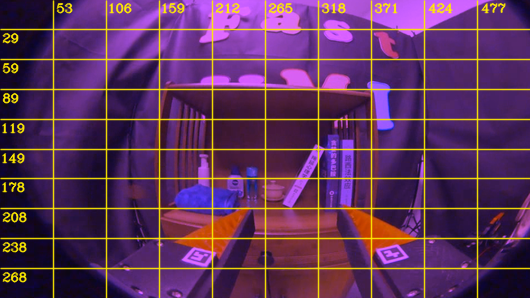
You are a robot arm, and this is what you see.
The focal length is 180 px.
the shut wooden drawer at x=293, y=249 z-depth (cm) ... 37.7
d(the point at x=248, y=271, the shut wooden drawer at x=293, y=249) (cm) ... 13.3
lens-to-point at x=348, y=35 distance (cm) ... 93.2
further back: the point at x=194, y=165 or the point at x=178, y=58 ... point at x=178, y=58
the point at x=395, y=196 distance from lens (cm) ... 84.8
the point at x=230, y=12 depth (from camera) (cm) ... 90.5
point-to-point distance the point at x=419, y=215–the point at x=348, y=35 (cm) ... 151.2
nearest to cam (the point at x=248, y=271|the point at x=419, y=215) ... point at x=248, y=271
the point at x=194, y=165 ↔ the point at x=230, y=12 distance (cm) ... 115.4
